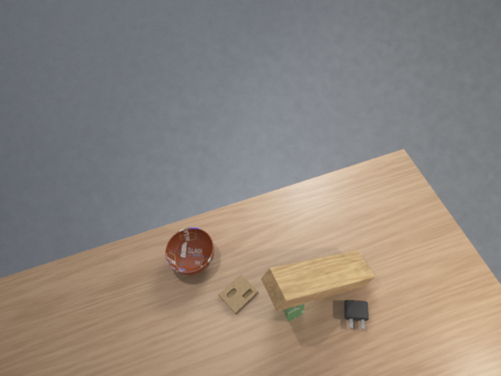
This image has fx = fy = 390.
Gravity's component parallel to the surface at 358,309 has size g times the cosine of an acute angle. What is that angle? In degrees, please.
90°.

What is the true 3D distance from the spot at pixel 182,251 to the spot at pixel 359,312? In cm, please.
39 cm.

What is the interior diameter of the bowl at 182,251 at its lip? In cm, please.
10 cm.

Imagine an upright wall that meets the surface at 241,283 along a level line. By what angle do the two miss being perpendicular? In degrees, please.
0°.

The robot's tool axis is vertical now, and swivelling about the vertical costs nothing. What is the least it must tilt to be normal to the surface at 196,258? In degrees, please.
0°.

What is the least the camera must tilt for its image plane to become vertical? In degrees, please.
56°.

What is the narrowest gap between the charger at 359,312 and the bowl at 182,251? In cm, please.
28 cm.

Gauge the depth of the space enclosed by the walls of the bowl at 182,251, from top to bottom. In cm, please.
5 cm.

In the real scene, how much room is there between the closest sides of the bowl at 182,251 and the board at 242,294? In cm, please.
6 cm.

